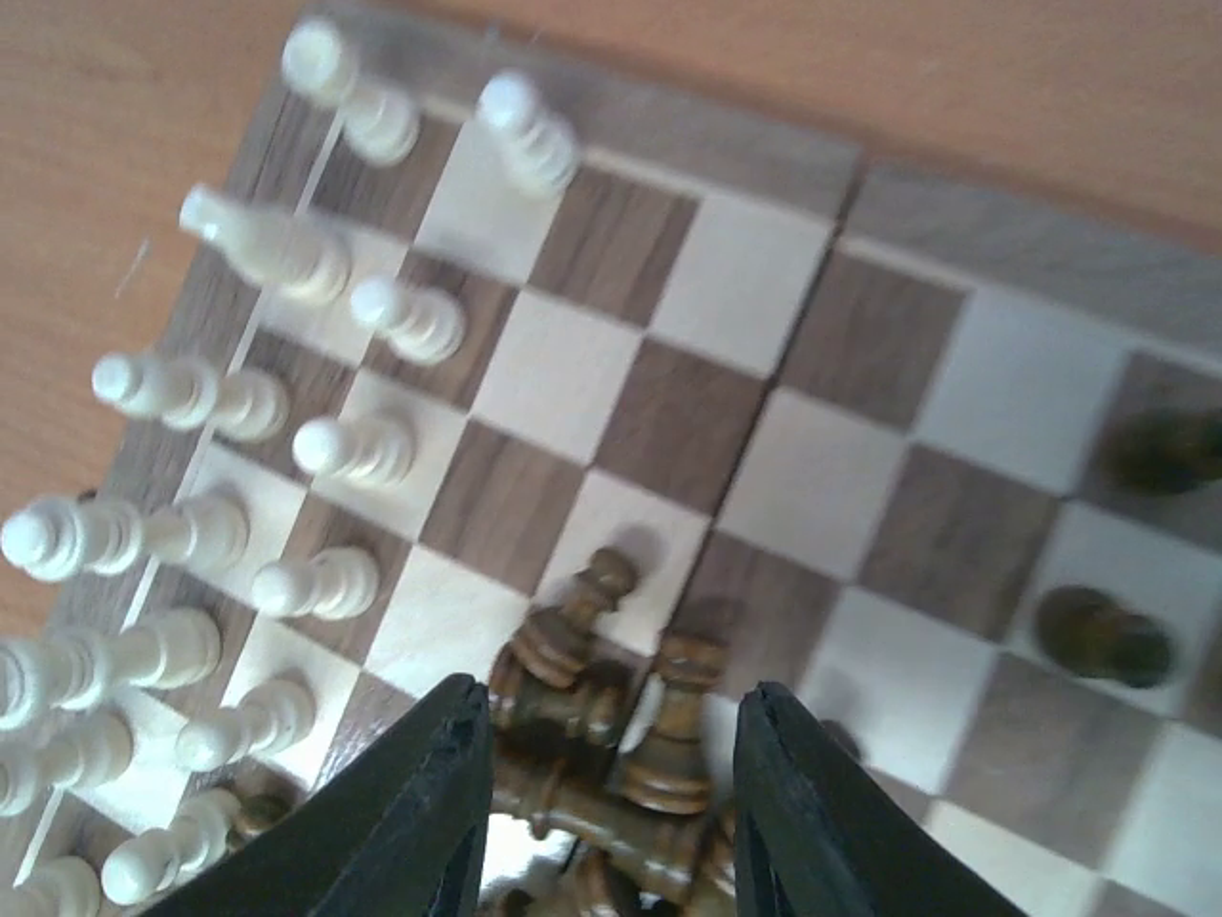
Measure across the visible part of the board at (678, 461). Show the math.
Actual size ≈ 21.8 cm
Edge pixels: (125, 442), (1106, 476)
Apparent size = √((1106 - 125)² + (476 - 442)²) = 982 px
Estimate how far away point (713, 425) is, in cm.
15.3
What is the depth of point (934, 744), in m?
0.140
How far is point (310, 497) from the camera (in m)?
0.172
